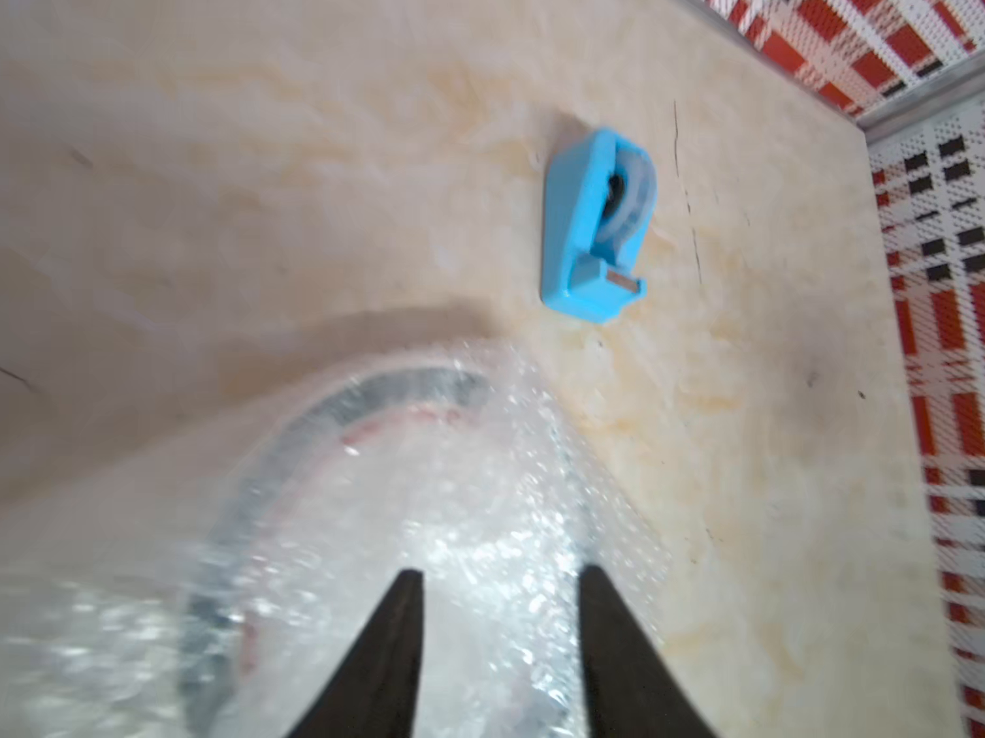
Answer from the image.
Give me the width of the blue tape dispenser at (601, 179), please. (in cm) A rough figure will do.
6 centimetres

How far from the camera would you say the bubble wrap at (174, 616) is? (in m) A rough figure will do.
0.15 metres

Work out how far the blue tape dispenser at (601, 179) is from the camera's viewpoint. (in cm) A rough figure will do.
25 centimetres

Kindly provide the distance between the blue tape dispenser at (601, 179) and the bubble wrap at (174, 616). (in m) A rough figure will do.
0.27 metres

